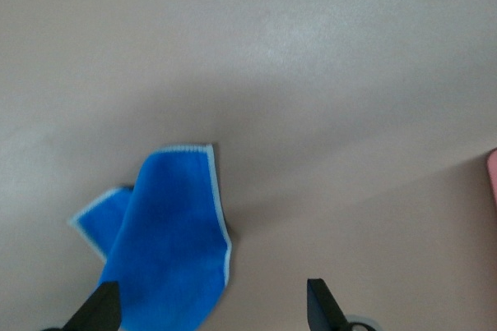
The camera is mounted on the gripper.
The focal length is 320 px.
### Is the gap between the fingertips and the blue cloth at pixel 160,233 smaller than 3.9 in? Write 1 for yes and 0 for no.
0

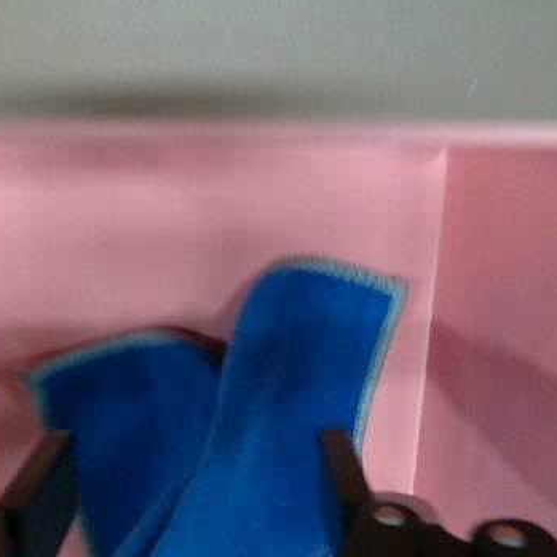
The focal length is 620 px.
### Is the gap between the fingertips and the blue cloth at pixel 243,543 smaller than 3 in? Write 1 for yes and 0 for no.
1

